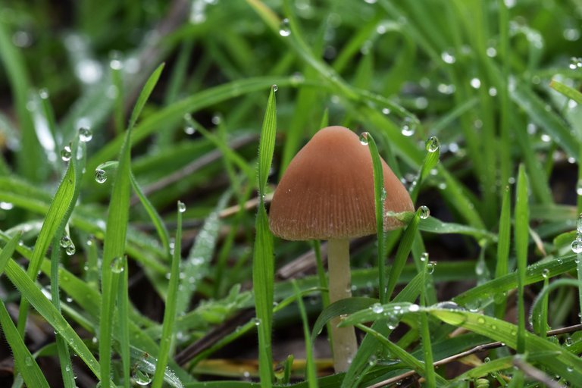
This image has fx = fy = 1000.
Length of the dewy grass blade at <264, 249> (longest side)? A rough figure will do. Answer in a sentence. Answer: In the real world, the longest dimension of the dewy grass blade at <264, 249> is about 5 centimetres.
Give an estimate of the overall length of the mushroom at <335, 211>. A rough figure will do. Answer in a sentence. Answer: Tip to tip, the mushroom at <335, 211> measures about 4 centimetres.
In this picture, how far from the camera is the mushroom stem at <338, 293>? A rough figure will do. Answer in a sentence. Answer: The z-distance from the camera to the mushroom stem at <338, 293> is 18 centimetres.
